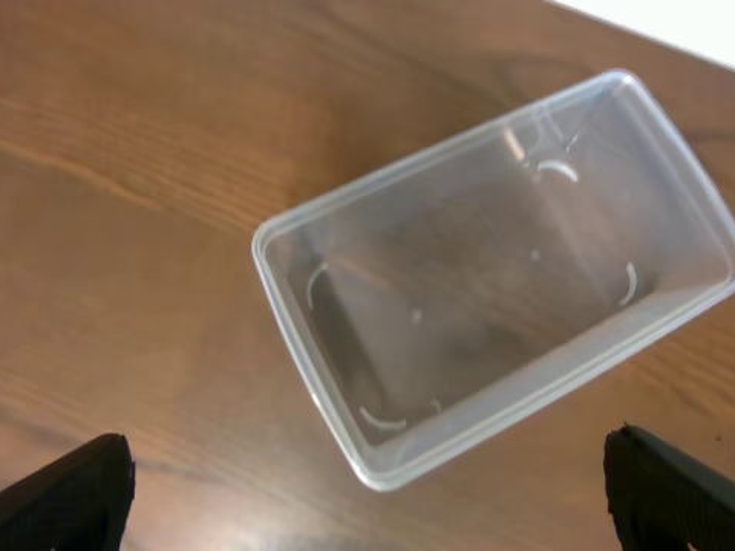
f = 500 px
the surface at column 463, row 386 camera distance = 40.8 cm
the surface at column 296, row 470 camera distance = 38.7 cm
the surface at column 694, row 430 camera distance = 40.9 cm
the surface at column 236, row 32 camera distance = 47.2 cm
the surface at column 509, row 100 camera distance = 47.1 cm
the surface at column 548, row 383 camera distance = 32.4 cm
